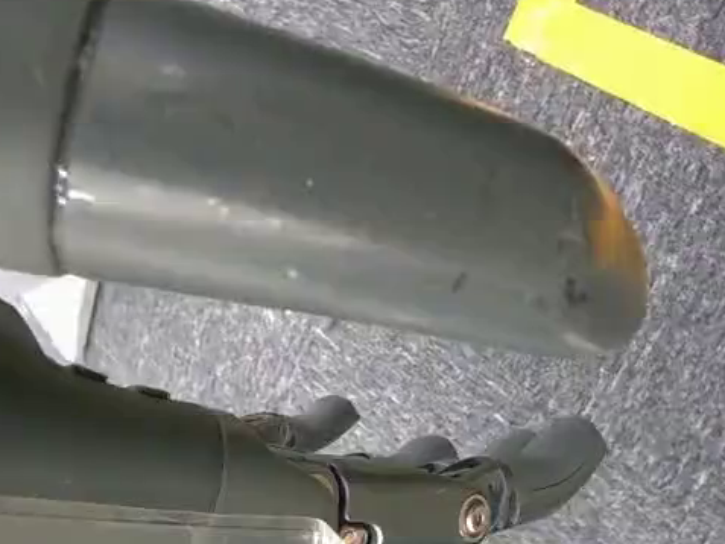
Which of point [406, 2] and point [689, 281] is the camera farther from?
A) point [689, 281]
B) point [406, 2]

B

Determine the distance from point [540, 87] to point [689, 281].
A) 18.6 in
B) 8.9 in

B

Of point [690, 265] and point [605, 532], is the latter farther from the camera?
A) No
B) Yes

B

